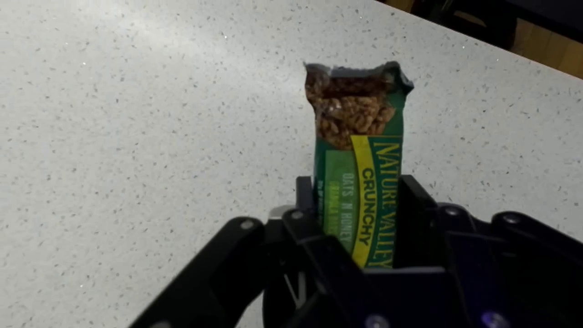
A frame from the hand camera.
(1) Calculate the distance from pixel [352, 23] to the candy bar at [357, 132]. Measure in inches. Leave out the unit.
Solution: 5.8
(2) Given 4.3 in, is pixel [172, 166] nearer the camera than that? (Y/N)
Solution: N.
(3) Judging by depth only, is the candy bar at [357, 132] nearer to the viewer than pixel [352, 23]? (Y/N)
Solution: Y.
